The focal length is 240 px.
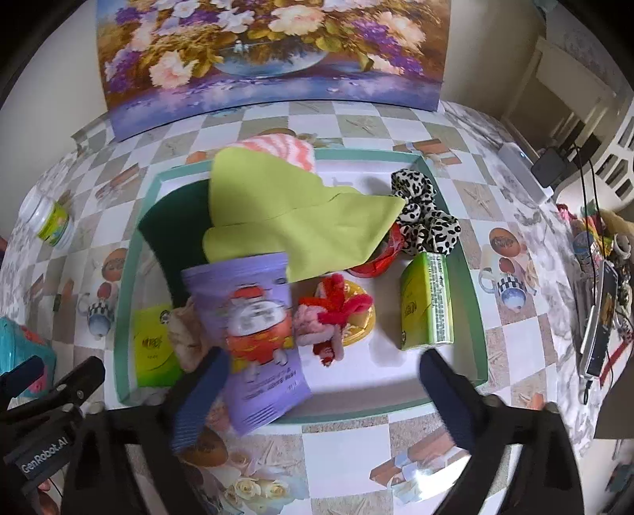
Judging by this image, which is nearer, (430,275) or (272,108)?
(430,275)

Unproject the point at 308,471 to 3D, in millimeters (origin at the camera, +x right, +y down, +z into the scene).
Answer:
(-10, 146, 142)

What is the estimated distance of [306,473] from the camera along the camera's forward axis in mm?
142

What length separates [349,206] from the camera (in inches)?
7.90

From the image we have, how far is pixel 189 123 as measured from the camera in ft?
0.93

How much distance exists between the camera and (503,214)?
240mm

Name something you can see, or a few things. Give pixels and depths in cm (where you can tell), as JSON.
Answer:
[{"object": "purple snack pouch", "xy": [258, 332], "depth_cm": 12.4}, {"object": "dark green sponge", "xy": [170, 234], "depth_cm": 14.0}, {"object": "red-pink fuzzy toy", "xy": [328, 317], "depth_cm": 14.6}, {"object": "flower painting", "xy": [274, 52]}, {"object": "leopard scrunchie", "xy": [424, 218], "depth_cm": 19.0}, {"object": "pink striped sock", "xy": [277, 148], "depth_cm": 13.8}]

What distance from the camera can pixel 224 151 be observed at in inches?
4.15

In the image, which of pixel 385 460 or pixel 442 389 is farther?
pixel 385 460

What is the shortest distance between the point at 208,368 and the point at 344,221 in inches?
5.91

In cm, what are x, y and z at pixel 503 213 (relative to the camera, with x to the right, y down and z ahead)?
(23.5, -8.4, 24.1)

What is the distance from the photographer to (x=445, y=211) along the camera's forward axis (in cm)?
19.7

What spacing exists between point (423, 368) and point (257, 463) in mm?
147

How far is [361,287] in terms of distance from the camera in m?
0.19

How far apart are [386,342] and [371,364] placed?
2.1cm

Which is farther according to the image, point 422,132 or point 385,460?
point 422,132

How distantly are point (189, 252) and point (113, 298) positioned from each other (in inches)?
5.44

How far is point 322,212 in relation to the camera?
0.601 ft
